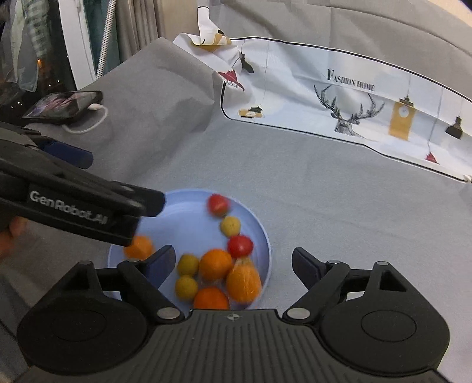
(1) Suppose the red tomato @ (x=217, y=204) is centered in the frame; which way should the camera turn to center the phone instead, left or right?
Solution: left
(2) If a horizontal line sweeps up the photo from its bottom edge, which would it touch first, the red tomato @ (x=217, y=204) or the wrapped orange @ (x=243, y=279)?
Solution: the wrapped orange
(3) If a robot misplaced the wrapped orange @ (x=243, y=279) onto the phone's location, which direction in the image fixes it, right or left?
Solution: right
